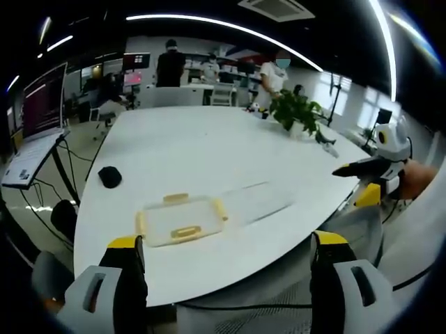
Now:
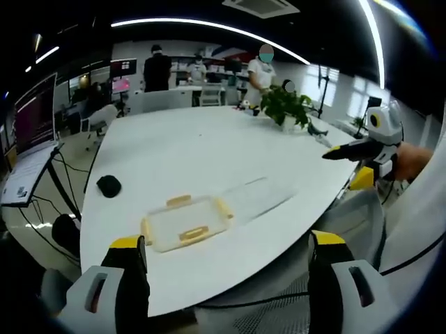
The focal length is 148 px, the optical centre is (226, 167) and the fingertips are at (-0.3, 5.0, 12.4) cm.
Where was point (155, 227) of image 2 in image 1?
[149, 222]
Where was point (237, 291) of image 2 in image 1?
[228, 293]
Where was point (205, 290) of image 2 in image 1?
[194, 289]
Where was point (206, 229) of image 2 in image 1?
[199, 229]
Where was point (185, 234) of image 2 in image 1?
[177, 232]
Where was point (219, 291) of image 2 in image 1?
[209, 290]
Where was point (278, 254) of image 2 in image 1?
[275, 258]
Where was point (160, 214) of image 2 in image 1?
[156, 210]
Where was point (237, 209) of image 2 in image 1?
[234, 212]
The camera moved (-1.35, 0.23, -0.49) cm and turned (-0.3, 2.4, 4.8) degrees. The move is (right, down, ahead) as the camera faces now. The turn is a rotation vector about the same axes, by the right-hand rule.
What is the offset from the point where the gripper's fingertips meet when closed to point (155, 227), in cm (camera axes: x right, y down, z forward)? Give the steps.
Match in image 1: (149, 222)
Lens distortion: too large to triangulate
Depth by eye ≈ 27.5 cm
Right of the camera ≈ -15.5 cm
Down from the camera ≈ 13.1 cm
From the fingertips = (right, down, depth) - fingertips = (-15.5, 13.1, 27.5) - (-0.3, 5.0, 12.4) = (-15.2, 8.1, 15.1) cm
Between the fingers? no
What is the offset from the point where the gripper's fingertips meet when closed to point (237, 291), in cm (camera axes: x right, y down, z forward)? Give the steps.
Match in image 1: (228, 293)
Lens distortion: too large to triangulate
Depth by eye ≈ 19.9 cm
Right of the camera ≈ 2.0 cm
Down from the camera ≈ 22.7 cm
From the fingertips = (right, down, depth) - fingertips = (2.0, 22.7, 19.9) - (-0.3, 5.0, 12.4) = (2.3, 17.7, 7.5) cm
Between the fingers? no
